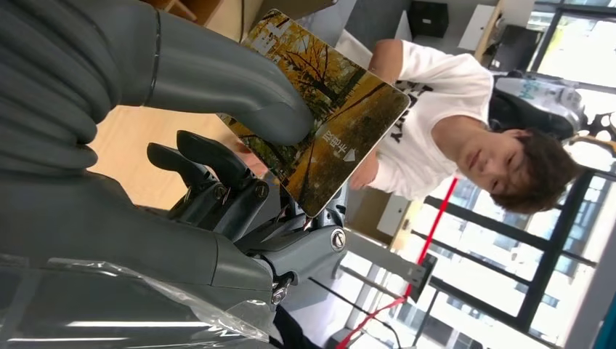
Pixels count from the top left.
Which of these is closer to the viewer: the point at (218, 126) or the point at (578, 251)?
Answer: The point at (218, 126)
The point at (480, 310) — depth?
Answer: 4.33m
Check which of the point at (470, 16) and the point at (131, 168) is farther from the camera.
Answer: The point at (470, 16)
Which has the larger depth value, the point at (456, 36) or the point at (543, 266)?
Answer: The point at (543, 266)
Can you measure the point at (131, 168) to the point at (470, 16)?
Answer: 3.27m
